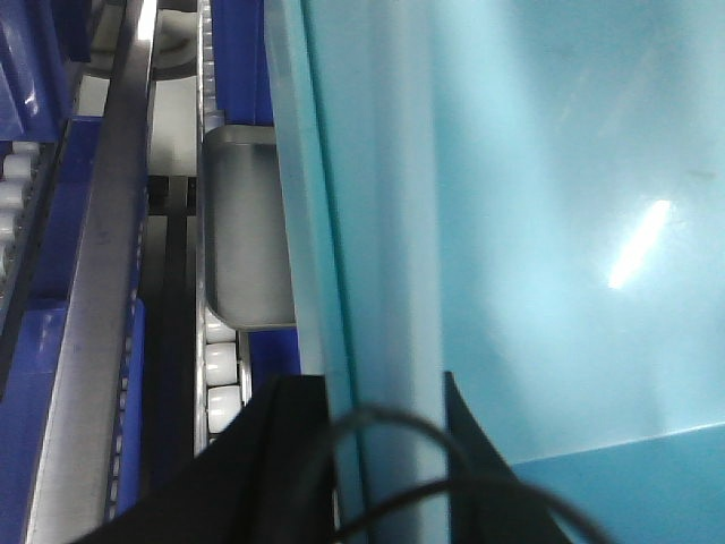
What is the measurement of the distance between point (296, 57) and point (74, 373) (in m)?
0.305

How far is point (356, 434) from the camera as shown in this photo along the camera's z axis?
8.6 centimetres

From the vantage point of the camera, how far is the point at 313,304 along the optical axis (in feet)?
0.330

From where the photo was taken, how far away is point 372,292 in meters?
0.085

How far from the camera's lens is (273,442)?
0.284ft

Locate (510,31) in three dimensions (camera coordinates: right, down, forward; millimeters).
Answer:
(62, -83, 215)

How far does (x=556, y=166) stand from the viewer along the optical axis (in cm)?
21.1

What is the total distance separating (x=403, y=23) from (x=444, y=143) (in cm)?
13.8

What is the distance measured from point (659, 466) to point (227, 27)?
1.463ft

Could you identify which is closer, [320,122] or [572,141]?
[320,122]

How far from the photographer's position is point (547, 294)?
0.677 feet

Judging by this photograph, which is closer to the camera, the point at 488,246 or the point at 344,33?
the point at 344,33

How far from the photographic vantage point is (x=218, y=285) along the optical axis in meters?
0.447

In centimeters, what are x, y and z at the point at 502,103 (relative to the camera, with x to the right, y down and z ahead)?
(5.8, -5.4, 21.1)

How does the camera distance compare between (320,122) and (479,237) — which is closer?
(320,122)

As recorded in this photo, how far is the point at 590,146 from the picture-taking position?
21.3 cm

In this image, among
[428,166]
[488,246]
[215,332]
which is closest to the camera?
[428,166]

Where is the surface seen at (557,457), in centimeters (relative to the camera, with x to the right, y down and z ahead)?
(8.0, 8.1, 21.6)

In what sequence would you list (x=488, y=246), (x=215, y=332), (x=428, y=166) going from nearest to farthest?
(x=428, y=166)
(x=488, y=246)
(x=215, y=332)

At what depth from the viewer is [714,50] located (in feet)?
0.718

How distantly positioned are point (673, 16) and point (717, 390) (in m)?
0.148

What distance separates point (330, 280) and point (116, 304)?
13.00 inches

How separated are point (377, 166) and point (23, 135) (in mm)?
475
